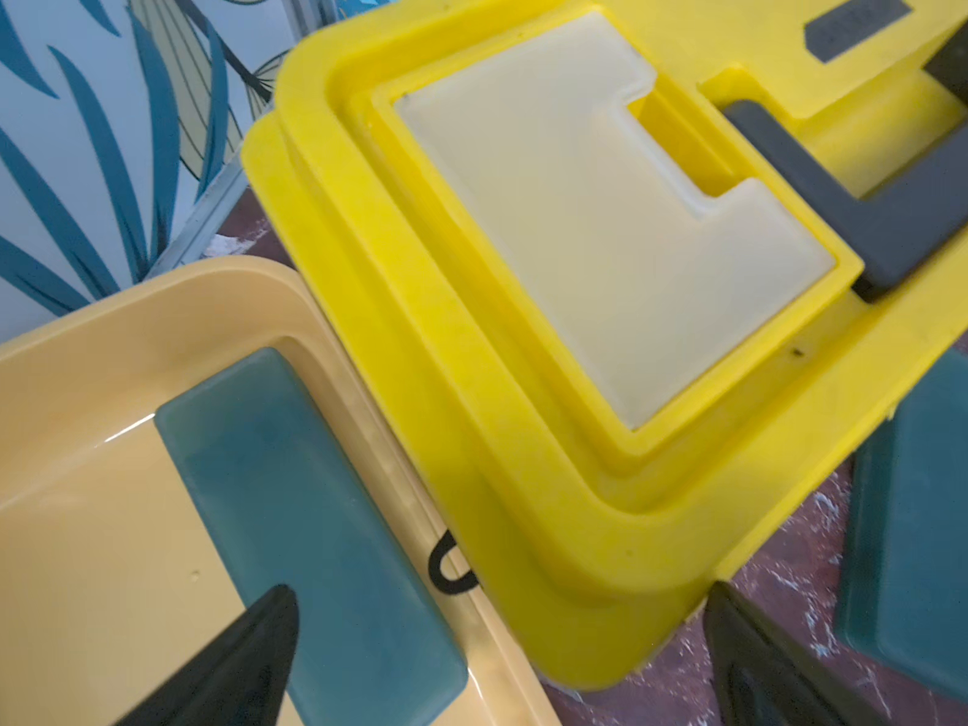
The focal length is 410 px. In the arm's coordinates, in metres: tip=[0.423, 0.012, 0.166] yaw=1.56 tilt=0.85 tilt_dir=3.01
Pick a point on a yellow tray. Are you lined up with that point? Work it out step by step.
Yellow tray: at (76, 591)
Going straight down, the gripper lands at: (498, 598)
Offset right in the image ≈ -0.195 m
Offset up in the image ≈ -0.012 m
Image right, in the arm's axes = (cos(yaw), sin(yaw)) = (cos(1.56), sin(1.56)) = (0.011, 1.000)
Image up, in the arm's axes = (-sin(yaw), cos(yaw)) = (-1.000, 0.011)
Move = offset right × image right + offset up × image up = -0.195 × (0.011, 1.000) + (-0.012) × (-1.000, 0.011) = (0.010, -0.195) m
Goal = tip + move = (0.423, 0.012) + (0.010, -0.195) = (0.433, -0.183) m
Length of the move = √(0.010² + (-0.195)²) = 0.195 m
Lined up (within 0.02 m)? 0.195 ≥ 0.02, so no
